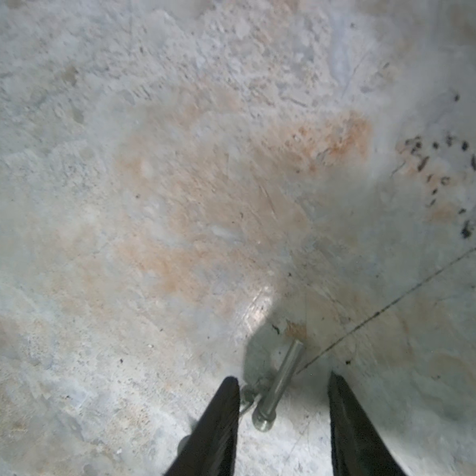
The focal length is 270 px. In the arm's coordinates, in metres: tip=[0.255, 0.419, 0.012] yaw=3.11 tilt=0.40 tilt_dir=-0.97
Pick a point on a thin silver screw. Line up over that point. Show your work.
Thin silver screw: pixel (277, 385)
Going straight down, the gripper lands at: (280, 381)
Offset right in the image ≈ -0.001 m
Offset up in the image ≈ -0.002 m
Image right, in the arm's axes = (cos(yaw), sin(yaw)) = (cos(3.11), sin(3.11)) = (-1.000, 0.032)
Image up, in the arm's axes = (-sin(yaw), cos(yaw)) = (-0.032, -1.000)
Move = offset right × image right + offset up × image up = -0.001 × (-1.000, 0.032) + (-0.002) × (-0.032, -1.000) = (0.001, 0.002) m
Goal = tip + move = (0.255, 0.419) + (0.001, 0.002) = (0.256, 0.421) m
Distance to move = √(0.001² + 0.002²) = 0.002 m
Lined up before the move (within 0.02 m)? 0.002 < 0.02, so yes
